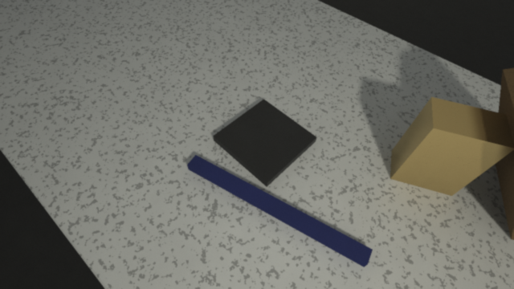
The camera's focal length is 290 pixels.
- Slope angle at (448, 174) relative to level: 90 deg
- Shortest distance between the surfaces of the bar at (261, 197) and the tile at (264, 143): 11 mm
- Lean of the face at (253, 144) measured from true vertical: 90 deg
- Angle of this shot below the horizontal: 54 deg
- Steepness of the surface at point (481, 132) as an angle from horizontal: 0 deg
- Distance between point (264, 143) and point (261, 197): 72 mm
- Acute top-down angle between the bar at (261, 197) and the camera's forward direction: 64 deg
